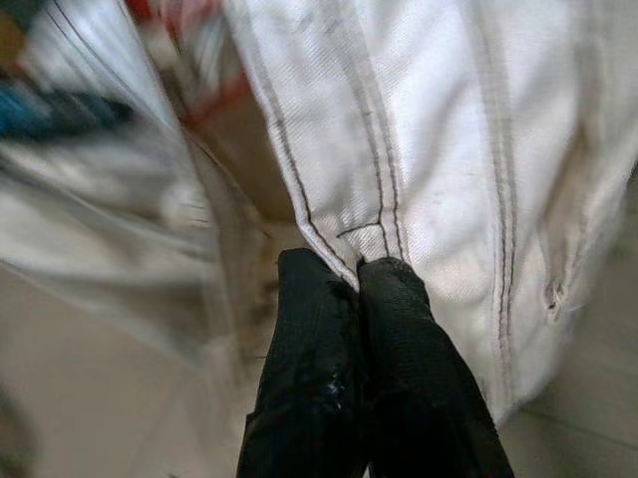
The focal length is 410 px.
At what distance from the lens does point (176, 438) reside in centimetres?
86.2

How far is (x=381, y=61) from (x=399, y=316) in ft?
0.202

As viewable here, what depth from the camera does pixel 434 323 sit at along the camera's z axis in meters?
0.070

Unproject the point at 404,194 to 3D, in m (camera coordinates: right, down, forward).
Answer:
(0.023, -0.011, 0.105)

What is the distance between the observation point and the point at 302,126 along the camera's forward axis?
92 mm

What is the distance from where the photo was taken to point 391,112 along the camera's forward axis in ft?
0.322

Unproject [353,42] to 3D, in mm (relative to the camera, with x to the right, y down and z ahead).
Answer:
(8, -45, 92)

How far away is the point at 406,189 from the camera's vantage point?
10.5 cm

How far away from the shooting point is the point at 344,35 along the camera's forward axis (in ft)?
0.298

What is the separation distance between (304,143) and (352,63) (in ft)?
0.072

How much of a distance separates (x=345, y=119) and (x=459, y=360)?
5.9 cm

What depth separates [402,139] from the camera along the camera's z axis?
0.100m

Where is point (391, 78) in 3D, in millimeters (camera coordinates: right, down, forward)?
(18, -38, 97)

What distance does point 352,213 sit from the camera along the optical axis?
0.325 ft

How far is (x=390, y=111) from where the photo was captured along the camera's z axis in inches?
3.86

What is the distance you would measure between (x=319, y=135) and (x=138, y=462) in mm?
994

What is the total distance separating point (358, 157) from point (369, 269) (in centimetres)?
2.9

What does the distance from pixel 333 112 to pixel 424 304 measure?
0.048 m
